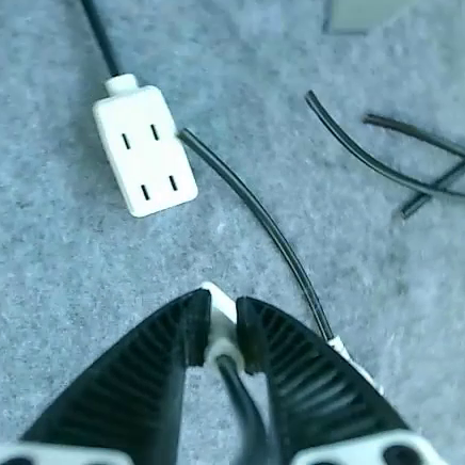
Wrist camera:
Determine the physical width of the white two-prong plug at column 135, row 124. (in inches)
1.2 inches
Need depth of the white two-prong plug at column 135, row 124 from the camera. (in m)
0.190 metres
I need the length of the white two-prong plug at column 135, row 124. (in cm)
5.6 centimetres
